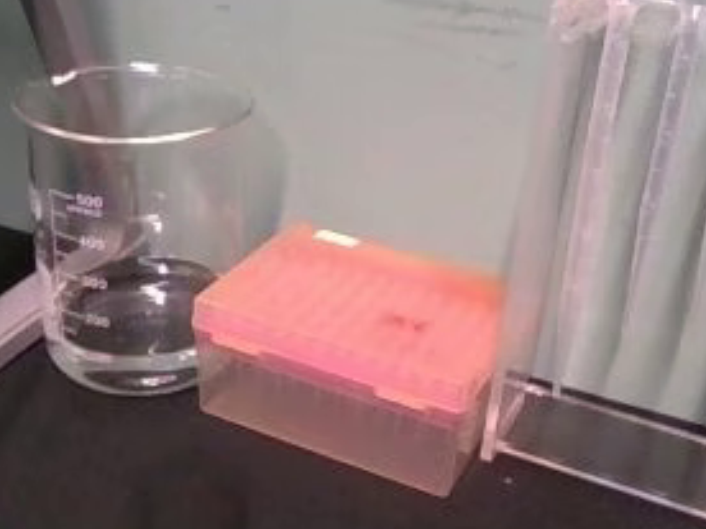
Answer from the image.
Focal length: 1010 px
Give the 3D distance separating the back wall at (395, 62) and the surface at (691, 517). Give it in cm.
21.6 cm
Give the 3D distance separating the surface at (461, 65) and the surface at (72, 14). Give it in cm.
16.4 cm
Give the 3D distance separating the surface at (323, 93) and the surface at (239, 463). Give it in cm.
16.2 cm
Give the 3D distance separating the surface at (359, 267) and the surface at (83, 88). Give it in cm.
13.9 cm
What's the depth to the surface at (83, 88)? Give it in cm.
43.2 cm
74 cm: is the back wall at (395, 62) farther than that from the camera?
no
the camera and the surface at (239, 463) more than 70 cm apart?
no
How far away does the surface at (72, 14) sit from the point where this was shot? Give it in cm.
42.8 cm
